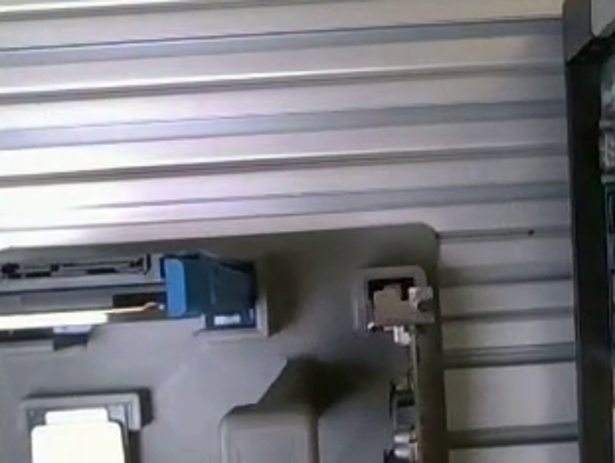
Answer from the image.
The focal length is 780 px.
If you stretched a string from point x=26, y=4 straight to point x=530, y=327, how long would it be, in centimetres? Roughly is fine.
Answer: I get 29 centimetres.
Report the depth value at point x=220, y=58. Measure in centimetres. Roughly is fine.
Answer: I'd estimate 39 centimetres.
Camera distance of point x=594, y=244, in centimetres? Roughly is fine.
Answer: About 35 centimetres.
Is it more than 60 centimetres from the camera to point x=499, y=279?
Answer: no
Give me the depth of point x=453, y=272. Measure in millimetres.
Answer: 376 millimetres or so.
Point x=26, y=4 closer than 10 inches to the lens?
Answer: no
